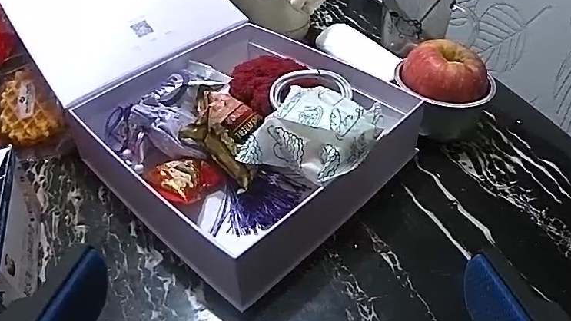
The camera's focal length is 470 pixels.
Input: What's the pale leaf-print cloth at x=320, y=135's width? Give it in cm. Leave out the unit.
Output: 7.7
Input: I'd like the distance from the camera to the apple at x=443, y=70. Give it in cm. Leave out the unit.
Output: 38.8
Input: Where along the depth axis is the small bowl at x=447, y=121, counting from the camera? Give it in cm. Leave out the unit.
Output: 39.9
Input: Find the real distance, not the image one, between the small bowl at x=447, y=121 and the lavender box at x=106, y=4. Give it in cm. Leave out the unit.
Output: 35.7
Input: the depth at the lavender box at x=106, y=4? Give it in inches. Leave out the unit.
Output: 18.1
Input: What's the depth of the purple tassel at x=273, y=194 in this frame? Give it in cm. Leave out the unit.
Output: 36.4
